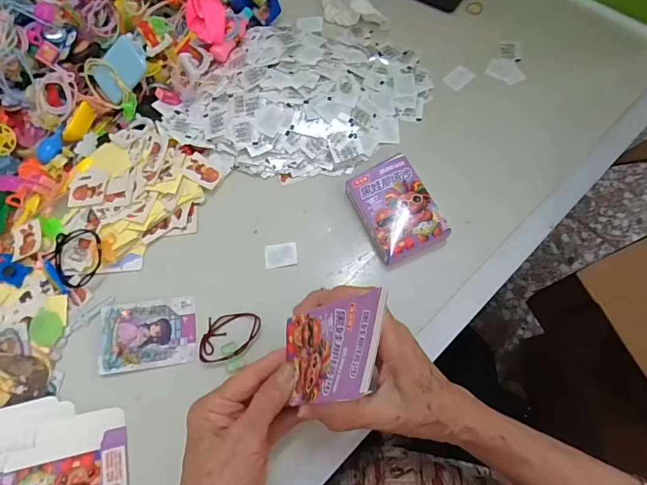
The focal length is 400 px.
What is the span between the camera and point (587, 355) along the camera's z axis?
61.7 cm

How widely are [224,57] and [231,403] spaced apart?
37.6cm

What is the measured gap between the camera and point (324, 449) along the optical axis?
33.9cm

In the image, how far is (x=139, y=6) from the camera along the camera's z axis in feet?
1.556

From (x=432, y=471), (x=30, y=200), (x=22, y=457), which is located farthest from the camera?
(x=30, y=200)

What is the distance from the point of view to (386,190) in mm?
391

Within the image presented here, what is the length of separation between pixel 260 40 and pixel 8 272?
1.171 feet

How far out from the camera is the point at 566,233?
103.6 centimetres

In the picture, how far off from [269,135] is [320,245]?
0.129 meters

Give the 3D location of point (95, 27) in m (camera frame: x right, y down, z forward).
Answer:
(-0.261, -0.247, 0.463)

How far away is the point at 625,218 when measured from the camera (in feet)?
3.405

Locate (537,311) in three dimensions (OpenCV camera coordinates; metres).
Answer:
(0.375, 0.121, 0.708)

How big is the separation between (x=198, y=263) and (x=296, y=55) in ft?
0.819

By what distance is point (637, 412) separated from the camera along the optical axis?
547 mm

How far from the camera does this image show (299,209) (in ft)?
1.365

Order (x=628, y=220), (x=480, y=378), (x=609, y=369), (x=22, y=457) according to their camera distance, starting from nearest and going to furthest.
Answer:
(x=22, y=457) → (x=609, y=369) → (x=480, y=378) → (x=628, y=220)

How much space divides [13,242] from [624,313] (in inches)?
22.35

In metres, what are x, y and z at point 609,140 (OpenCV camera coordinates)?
(0.295, -0.105, 0.417)

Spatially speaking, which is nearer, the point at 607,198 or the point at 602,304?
the point at 602,304

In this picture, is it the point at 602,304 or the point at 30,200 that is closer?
the point at 602,304

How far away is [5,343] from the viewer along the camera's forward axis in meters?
0.373

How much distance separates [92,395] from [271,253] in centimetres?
20.4
